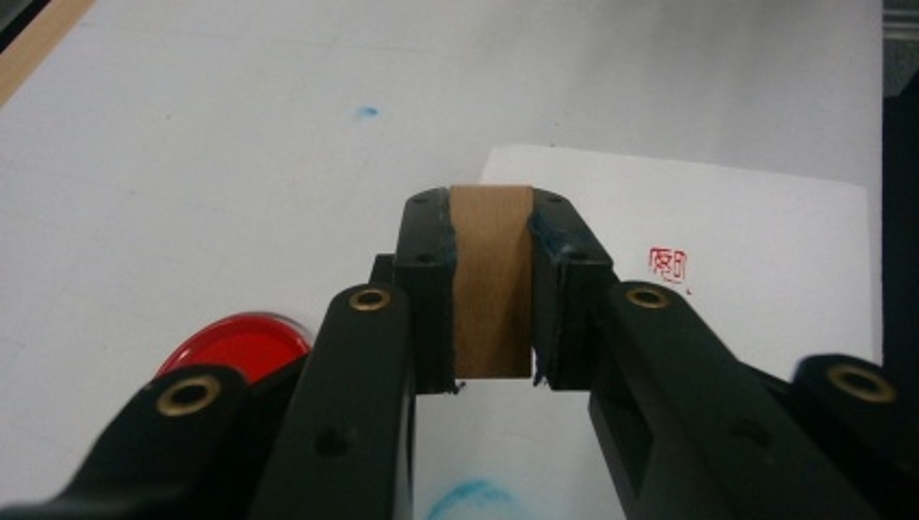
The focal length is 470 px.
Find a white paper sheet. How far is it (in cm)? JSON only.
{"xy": [748, 237], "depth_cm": 18.0}
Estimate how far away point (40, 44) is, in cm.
35.5
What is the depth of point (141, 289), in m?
0.226
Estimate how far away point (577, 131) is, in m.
0.217
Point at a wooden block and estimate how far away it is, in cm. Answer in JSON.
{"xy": [488, 209], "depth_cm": 9.4}
